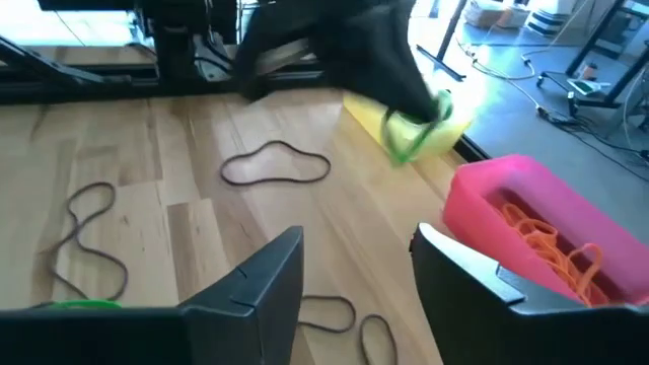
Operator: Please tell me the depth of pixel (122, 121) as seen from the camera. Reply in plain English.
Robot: It's roughly 425 millimetres from the lens.
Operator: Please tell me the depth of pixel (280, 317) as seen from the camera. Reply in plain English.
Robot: It's roughly 72 millimetres from the lens.
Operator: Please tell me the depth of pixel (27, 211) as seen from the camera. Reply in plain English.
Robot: It's roughly 304 millimetres from the lens.
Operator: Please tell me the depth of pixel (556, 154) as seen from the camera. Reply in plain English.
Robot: It's roughly 2253 millimetres from the lens.
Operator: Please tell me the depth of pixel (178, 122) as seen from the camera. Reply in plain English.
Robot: It's roughly 443 millimetres from the lens.
